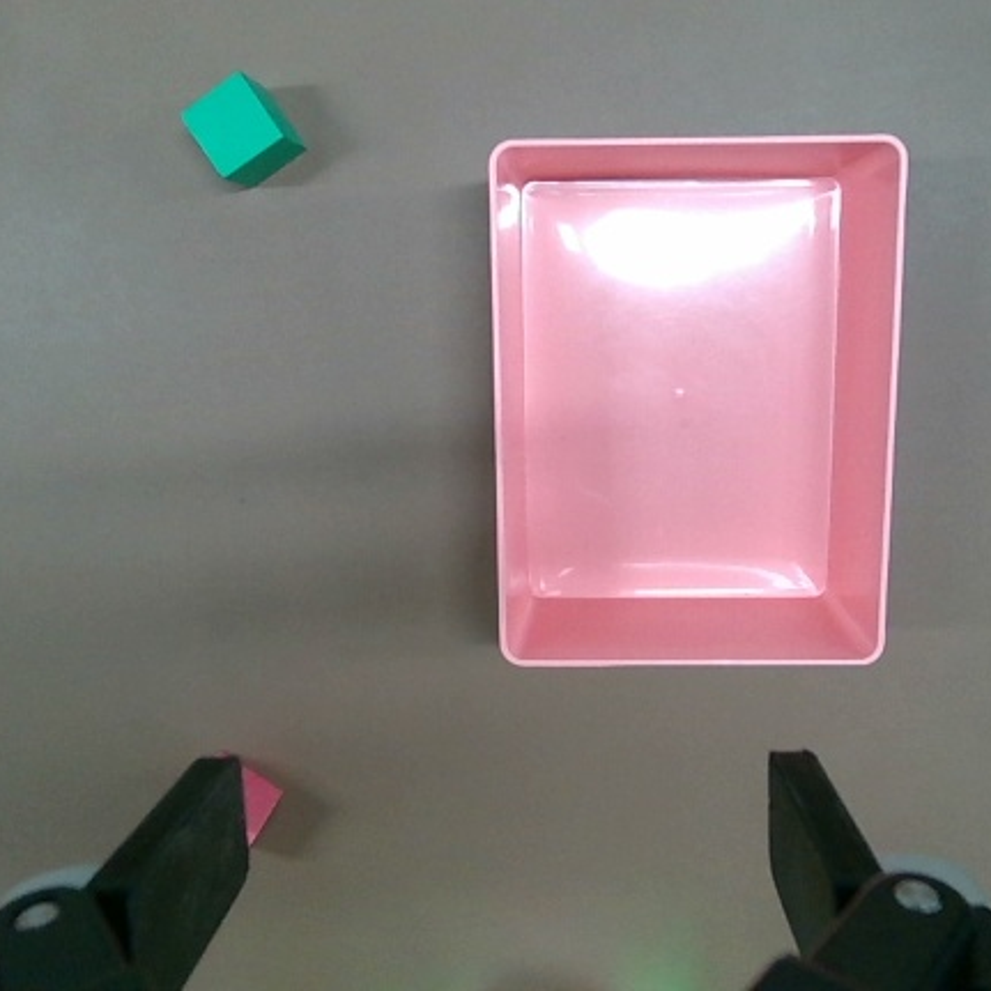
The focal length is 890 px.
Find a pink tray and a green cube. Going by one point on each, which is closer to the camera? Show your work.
Pink tray: pixel (695, 290), depth ≈ 62.2 cm
Green cube: pixel (235, 123), depth ≈ 56.5 cm
Compare the depths: 56.5 < 62.2
Closer: green cube
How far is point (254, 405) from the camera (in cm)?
65.1
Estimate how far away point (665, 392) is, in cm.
63.6
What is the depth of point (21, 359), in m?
0.651
